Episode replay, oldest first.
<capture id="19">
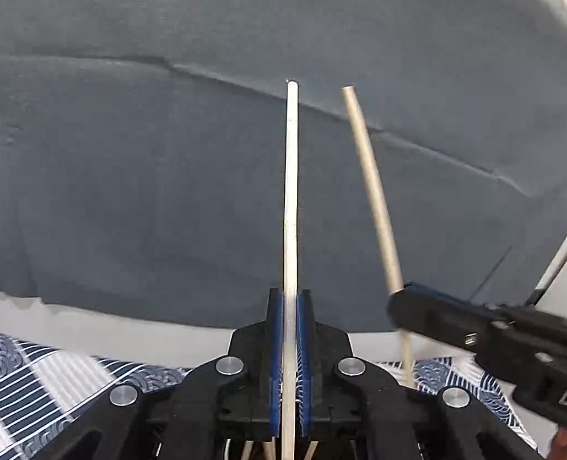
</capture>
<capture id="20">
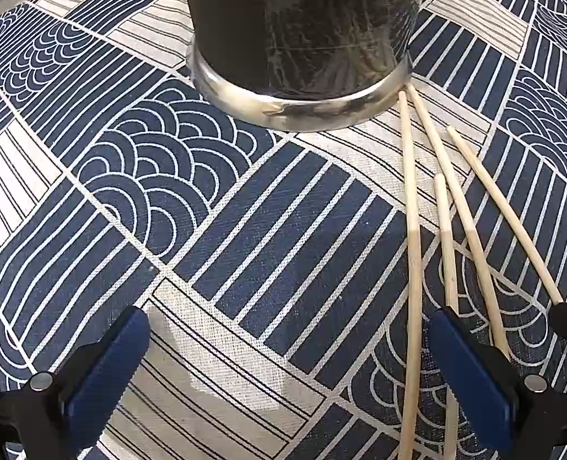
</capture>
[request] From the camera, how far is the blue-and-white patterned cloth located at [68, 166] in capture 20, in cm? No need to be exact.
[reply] Estimated at 14 cm.
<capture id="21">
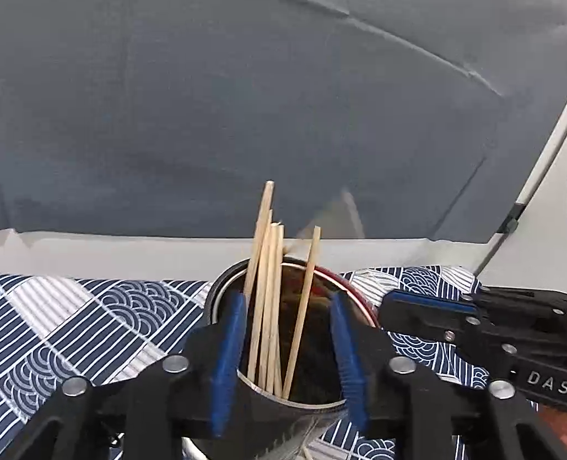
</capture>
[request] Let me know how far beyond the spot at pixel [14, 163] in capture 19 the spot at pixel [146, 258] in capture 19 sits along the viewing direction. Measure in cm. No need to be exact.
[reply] It's 10 cm deeper.
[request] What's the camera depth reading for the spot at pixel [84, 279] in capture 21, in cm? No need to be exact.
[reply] I'd estimate 33 cm.
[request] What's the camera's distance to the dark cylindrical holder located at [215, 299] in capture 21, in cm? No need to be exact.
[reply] Somewhere near 18 cm.
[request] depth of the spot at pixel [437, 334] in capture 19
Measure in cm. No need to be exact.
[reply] 13 cm from the camera.
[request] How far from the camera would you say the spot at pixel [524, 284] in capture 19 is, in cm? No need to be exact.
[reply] The spot at pixel [524, 284] in capture 19 sits about 60 cm away.
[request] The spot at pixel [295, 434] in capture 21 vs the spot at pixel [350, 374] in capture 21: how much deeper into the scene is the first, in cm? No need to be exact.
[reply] Close to 7 cm.
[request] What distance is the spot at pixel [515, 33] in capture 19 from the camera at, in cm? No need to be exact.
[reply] Roughly 28 cm.
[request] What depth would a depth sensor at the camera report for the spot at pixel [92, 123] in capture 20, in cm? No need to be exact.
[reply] Roughly 15 cm.
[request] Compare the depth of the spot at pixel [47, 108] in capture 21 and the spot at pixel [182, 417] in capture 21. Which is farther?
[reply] The spot at pixel [47, 108] in capture 21, it's more distant.
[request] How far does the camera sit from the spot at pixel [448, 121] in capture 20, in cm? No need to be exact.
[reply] It's about 14 cm away.
